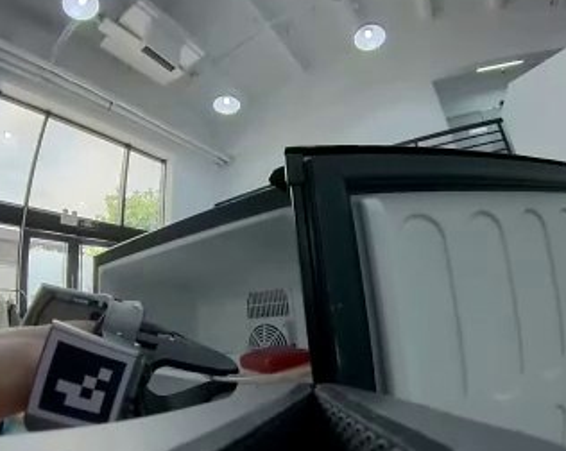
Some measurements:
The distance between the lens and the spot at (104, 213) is 13.5 feet.
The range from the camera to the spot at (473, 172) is 0.6 feet.
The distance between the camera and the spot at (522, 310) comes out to 0.5 feet.
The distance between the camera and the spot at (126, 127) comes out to 14.4 feet.
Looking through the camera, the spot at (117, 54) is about 12.6 feet away.
